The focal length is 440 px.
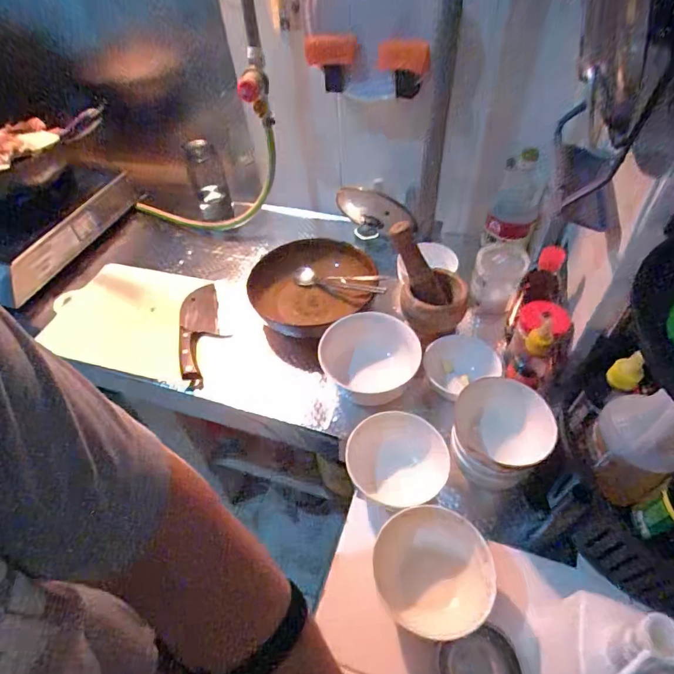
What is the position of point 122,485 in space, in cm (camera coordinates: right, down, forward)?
(-12.2, 8.4, 24.9)

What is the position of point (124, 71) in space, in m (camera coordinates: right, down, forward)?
(-0.422, -0.527, 0.870)

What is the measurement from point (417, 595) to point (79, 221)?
33.39 inches

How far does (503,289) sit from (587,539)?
1.287ft

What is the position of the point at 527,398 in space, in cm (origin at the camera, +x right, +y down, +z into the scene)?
(21.9, 7.1, 50.3)

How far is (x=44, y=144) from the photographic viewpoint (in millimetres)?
822

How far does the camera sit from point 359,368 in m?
0.69

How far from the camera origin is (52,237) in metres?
0.78

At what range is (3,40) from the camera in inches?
29.70

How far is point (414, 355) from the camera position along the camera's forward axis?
2.232 feet

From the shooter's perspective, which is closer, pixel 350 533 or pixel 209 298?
pixel 350 533

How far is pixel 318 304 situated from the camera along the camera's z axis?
0.78 metres

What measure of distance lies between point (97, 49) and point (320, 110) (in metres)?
0.40

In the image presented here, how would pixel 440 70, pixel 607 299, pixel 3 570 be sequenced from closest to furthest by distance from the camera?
pixel 3 570 < pixel 607 299 < pixel 440 70

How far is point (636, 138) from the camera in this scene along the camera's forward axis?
43.6 cm

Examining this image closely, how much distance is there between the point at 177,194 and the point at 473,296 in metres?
0.68

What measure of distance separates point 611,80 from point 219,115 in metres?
0.66

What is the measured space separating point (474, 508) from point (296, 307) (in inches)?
17.05

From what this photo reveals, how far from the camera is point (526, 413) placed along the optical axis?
502mm

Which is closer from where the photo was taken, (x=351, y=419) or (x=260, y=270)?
(x=351, y=419)

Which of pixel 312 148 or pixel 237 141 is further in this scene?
pixel 312 148

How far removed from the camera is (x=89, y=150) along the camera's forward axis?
97.3 centimetres

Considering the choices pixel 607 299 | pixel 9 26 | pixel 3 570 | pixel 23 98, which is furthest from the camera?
pixel 23 98
